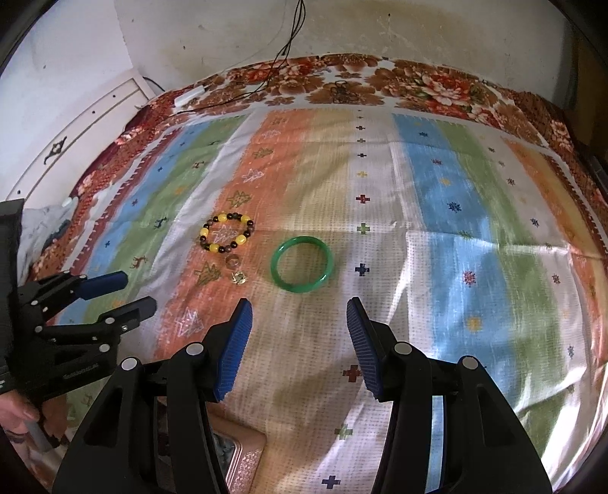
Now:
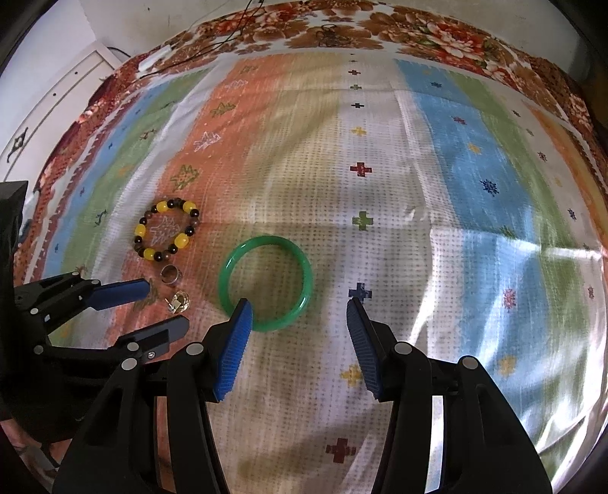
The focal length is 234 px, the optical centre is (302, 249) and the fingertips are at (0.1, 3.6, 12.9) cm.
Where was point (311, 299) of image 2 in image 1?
[332, 273]
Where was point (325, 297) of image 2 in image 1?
[341, 271]
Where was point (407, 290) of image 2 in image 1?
[391, 267]
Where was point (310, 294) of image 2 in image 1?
[331, 270]
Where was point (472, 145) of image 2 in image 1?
[444, 179]
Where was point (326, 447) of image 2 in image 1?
[343, 371]
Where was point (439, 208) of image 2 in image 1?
[413, 220]
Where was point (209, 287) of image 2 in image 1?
[262, 269]
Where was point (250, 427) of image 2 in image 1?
[288, 360]
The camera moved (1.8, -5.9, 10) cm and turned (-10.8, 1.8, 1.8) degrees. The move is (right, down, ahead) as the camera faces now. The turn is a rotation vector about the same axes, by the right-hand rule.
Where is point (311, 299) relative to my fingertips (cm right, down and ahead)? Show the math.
Match in image 1: (332, 273)
Lens distortion: small
With the camera's turn undone = (332, 273) rotated by (10.8, -1.8, -1.8) degrees = (325, 228)
Disparity in y = 228 − 299 = -71 px
Pixels from centre = 228 − 249 = -21 px
Depth = (focal length × move down − pixels from centre × move ahead) / disparity = (234 × (-5.9) − (-21) × 10) / (-71) = (-1380.6 − (-210)) / (-71) = -1170.6 / (-71) = 16.5 cm
Right of the camera = (x − centre x) × depth / focal length = (311 − 302) × 16.5 / 234 = 0.6 cm
Down from the camera = (y − centre y) × depth / focal length = (299 − 249) × 16.5 / 234 = 3.5 cm
From the fingertips = (right, down, depth) − fingertips = (0.6, 3.5, 16.5) − (0.1, 3.6, 12.9) = (0.5, -0.1, 3.6) cm
Between the fingers? no
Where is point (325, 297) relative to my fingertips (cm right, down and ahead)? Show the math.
Match in image 1: (341, 271)
Lens distortion: small
With the camera's turn undone = (341, 271) rotated by (10.8, -1.8, -1.8) degrees = (333, 226)
Disparity in y = 226 − 297 = -71 px
Pixels from centre = 226 − 249 = -23 px
Depth = (focal length × move down − pixels from centre × move ahead) / disparity = (234 × (-5.9) − (-23) × 10) / (-71) = (-1380.6 − (-230)) / (-71) = -1150.6 / (-71) = 16.2 cm
Right of the camera = (x − centre x) × depth / focal length = (325 − 302) × 16.2 / 234 = 1.6 cm
Down from the camera = (y − centre y) × depth / focal length = (297 − 249) × 16.2 / 234 = 3.3 cm
From the fingertips = (right, down, depth) − fingertips = (1.6, 3.3, 16.2) − (0.1, 3.6, 12.9) = (1.5, -0.3, 3.3) cm
Between the fingers? no
